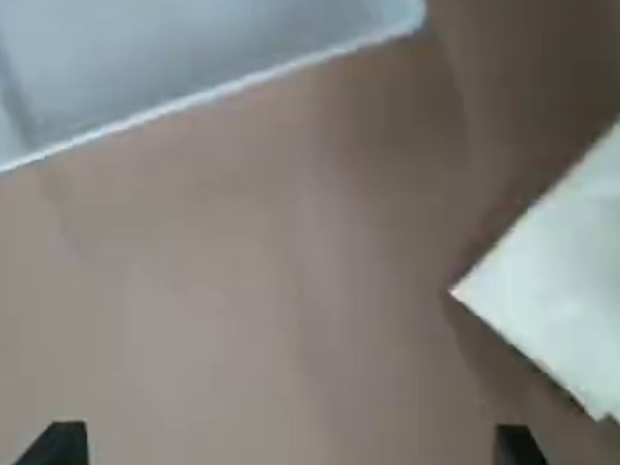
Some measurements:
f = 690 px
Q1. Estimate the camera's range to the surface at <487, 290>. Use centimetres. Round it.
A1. Roughly 56 cm.

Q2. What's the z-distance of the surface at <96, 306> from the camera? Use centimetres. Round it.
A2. Close to 56 cm.

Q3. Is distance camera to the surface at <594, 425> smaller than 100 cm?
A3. Yep.

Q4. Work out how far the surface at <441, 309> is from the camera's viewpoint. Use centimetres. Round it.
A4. Depth: 58 cm.

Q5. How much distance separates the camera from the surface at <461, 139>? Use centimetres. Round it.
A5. Its depth is about 55 cm.

